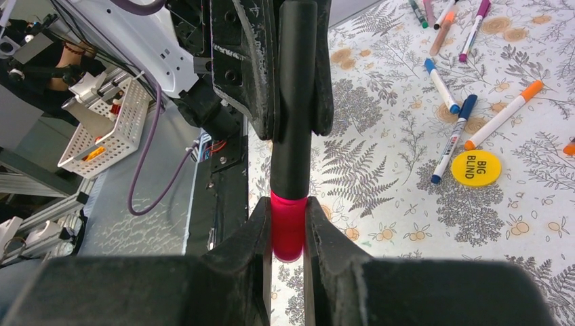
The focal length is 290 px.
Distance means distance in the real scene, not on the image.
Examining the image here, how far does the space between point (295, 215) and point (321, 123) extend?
40mm

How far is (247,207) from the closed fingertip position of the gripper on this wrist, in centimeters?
34.8

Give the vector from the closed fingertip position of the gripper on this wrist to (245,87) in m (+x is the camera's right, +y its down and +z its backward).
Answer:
(-0.022, -0.059, -0.003)

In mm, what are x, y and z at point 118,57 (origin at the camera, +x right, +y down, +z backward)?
(-466, -295, -787)

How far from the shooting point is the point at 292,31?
4.12 inches

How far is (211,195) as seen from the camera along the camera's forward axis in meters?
0.54

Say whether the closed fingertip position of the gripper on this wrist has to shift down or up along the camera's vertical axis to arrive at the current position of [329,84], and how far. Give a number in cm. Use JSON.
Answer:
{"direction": "up", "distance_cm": 5.0}

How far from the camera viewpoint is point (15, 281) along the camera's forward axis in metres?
0.70

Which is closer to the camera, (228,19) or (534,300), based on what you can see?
(534,300)

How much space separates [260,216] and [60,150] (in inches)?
108.24

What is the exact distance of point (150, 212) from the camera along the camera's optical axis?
0.61 m

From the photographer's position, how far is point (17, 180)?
2005mm

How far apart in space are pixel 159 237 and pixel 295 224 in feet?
1.64

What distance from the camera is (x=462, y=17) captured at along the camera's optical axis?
50.1 cm

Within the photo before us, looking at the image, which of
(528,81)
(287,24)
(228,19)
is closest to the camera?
(287,24)

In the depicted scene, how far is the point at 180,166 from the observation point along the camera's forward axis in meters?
0.64

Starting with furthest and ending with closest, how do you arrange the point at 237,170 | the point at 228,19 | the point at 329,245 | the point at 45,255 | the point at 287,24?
the point at 45,255, the point at 237,170, the point at 228,19, the point at 287,24, the point at 329,245

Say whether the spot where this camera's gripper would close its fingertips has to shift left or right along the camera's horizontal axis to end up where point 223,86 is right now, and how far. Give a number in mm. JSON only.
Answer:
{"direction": "left", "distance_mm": 36}

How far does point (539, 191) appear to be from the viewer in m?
0.30

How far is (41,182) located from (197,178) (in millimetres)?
2108

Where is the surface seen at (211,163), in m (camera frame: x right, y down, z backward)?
(-0.157, -0.006, -0.586)

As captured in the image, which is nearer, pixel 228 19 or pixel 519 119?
pixel 228 19

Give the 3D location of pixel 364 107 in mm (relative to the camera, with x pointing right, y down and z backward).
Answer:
(124, -98, -490)

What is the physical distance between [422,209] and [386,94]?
218 mm

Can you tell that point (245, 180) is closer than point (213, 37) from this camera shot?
No

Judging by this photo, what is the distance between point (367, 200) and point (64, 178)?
8.321 feet

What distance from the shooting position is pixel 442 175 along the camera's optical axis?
36.0 centimetres
